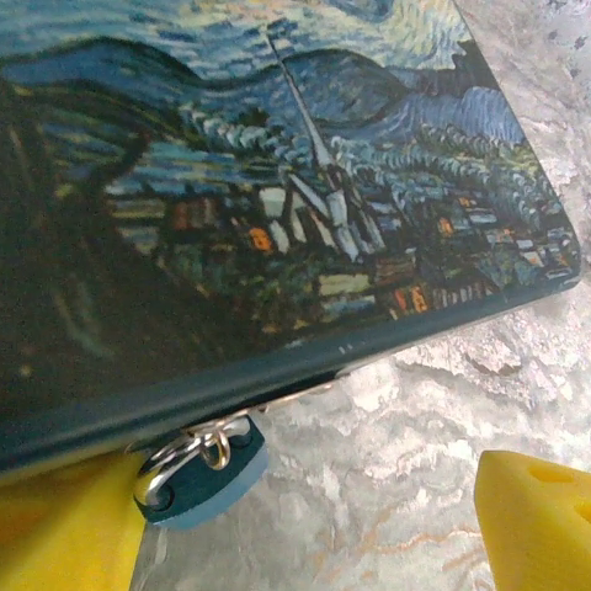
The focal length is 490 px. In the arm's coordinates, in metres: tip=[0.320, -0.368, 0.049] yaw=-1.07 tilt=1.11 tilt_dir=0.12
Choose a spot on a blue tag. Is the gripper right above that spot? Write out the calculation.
Blue tag: pixel (229, 482)
Where the gripper would land: (231, 498)
Error right in the picture ≈ -0.016 m
Error up in the picture ≈ -0.003 m
Picture right, in the arm's axes = (cos(yaw), sin(yaw)) = (cos(-1.07), sin(-1.07)) = (0.480, -0.877)
Picture up, in the arm's axes = (-sin(yaw), cos(yaw)) = (0.877, 0.480)
Move = error right × picture right + error up × picture up = -0.016 × (0.480, -0.877) + (-0.003) × (0.877, 0.480) = (-0.010, 0.013) m
Goal = tip + move = (0.320, -0.368) + (-0.010, 0.013) = (0.310, -0.355) m
Distance to move = √((-0.010)² + 0.013²) = 0.016 m
Lined up (within 0.02 m)? 0.016 < 0.02, so yes
